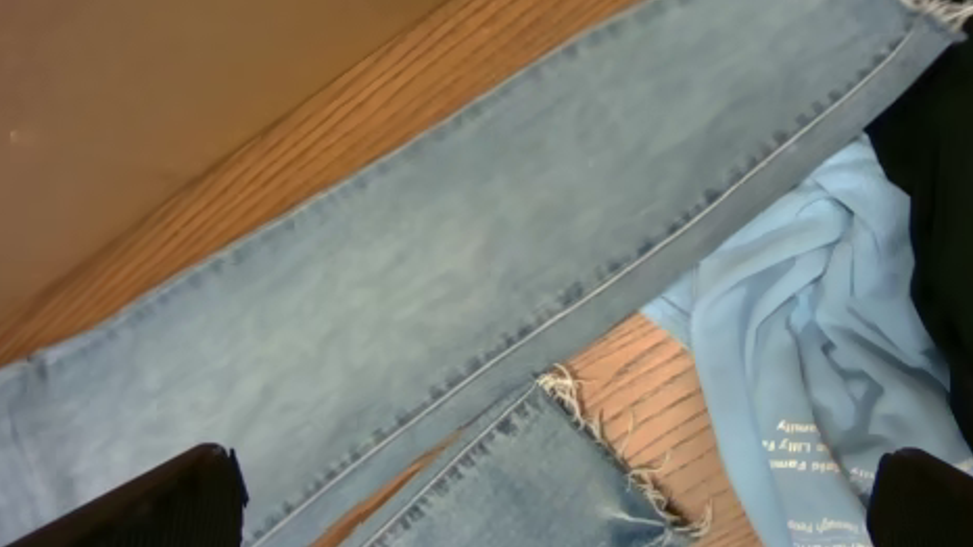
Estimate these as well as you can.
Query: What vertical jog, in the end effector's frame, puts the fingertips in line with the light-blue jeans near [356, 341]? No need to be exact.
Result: Move the gripper 17 centimeters down.
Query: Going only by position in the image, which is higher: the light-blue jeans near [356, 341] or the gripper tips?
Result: In the image, the light-blue jeans near [356, 341] appears higher than the gripper tips.
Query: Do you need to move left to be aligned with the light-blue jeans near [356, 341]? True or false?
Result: true
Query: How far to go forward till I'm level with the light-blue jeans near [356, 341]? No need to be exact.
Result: Looks like 29 centimeters.
